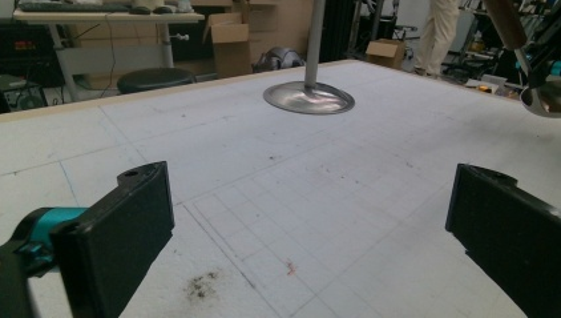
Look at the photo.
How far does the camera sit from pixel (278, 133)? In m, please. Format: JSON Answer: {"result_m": 0.360}
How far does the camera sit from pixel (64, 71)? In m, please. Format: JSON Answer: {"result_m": 1.608}
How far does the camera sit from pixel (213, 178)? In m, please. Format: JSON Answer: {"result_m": 0.268}
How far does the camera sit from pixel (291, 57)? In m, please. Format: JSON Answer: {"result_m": 2.530}
